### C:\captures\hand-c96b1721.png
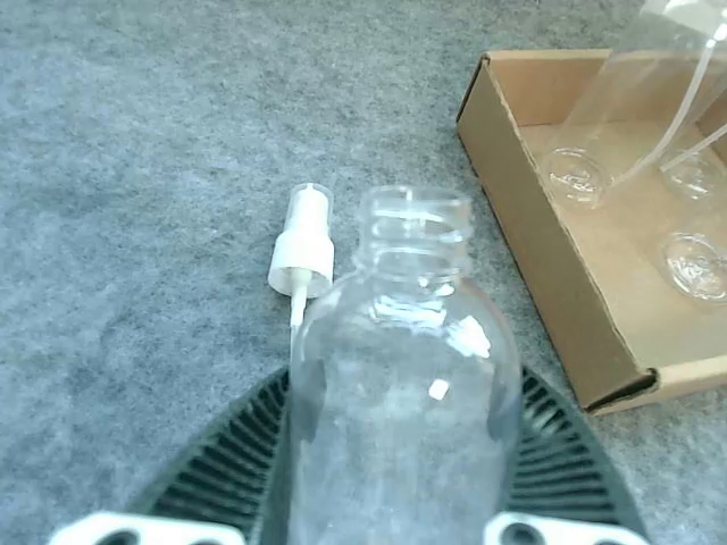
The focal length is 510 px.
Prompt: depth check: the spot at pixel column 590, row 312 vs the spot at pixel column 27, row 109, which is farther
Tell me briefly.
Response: It would be the spot at pixel column 27, row 109.

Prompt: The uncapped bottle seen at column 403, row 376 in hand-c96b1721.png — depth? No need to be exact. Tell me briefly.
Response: About 11 cm from the camera.

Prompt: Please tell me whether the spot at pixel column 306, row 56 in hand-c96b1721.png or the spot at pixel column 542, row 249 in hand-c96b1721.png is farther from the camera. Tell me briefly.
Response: Looks like the spot at pixel column 306, row 56 in hand-c96b1721.png.

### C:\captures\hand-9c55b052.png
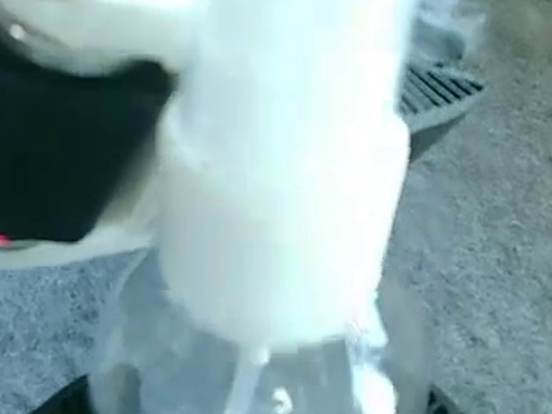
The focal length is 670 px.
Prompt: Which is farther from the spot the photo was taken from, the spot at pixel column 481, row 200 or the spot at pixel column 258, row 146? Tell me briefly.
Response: The spot at pixel column 481, row 200 is further.

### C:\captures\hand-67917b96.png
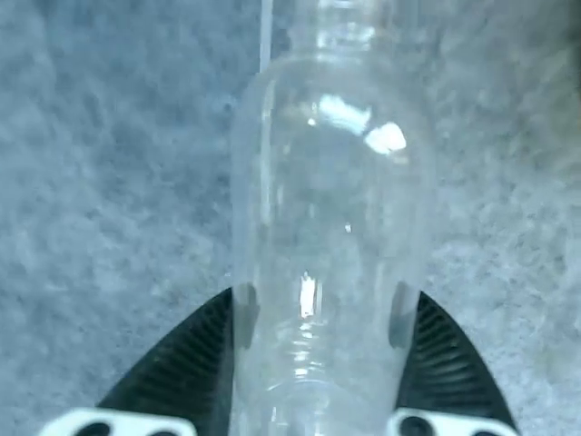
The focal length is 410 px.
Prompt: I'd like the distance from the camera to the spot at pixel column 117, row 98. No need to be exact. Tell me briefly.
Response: Close to 13 cm.

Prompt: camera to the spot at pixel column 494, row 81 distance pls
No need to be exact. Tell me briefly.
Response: That's 14 cm.

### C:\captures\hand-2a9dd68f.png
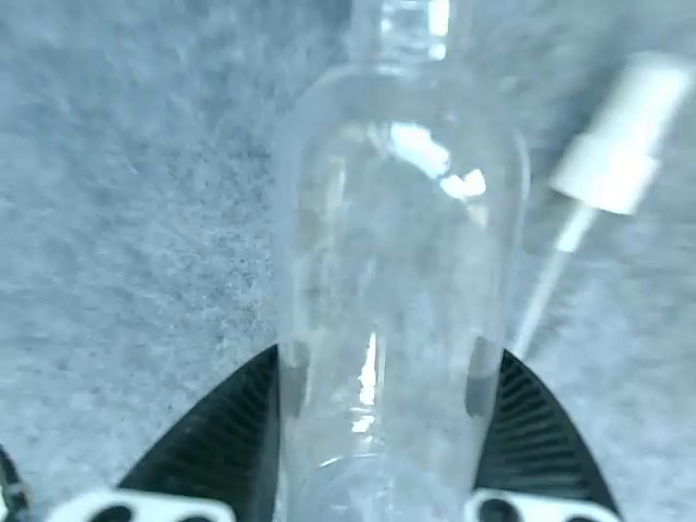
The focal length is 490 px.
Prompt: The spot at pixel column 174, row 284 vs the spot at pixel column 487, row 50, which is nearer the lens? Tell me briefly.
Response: The spot at pixel column 487, row 50, it seems.

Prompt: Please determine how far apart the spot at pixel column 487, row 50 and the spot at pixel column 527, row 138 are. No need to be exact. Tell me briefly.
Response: It comes to 3 cm.

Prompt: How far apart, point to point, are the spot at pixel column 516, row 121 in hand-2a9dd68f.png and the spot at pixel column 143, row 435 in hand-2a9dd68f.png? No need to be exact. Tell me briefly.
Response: It comes to 19 cm.

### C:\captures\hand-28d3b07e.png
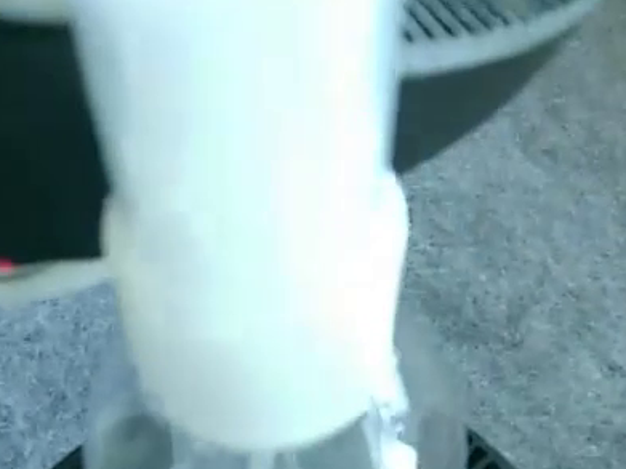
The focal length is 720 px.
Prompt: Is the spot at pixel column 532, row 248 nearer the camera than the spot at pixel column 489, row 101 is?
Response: Nope.

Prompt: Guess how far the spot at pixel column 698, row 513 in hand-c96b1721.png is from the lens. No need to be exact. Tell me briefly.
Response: Its depth is about 18 cm.

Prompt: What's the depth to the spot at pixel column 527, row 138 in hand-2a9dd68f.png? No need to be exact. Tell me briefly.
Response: It's roughly 15 cm from the lens.

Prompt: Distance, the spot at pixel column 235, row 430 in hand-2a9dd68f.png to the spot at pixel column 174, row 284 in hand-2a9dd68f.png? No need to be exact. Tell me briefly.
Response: It comes to 9 cm.

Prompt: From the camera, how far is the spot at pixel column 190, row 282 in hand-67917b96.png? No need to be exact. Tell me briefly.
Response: Its depth is about 15 cm.

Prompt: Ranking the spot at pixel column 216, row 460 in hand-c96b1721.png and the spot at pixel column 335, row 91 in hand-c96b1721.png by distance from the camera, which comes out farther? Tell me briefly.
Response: the spot at pixel column 335, row 91 in hand-c96b1721.png

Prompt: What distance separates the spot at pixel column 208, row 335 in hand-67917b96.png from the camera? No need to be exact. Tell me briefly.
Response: I'd say 11 cm.

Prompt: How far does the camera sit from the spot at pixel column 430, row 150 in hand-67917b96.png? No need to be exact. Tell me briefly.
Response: Somewhere near 14 cm.

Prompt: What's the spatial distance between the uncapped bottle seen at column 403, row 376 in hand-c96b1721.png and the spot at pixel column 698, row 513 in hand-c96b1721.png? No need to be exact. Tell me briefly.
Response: roughly 14 cm

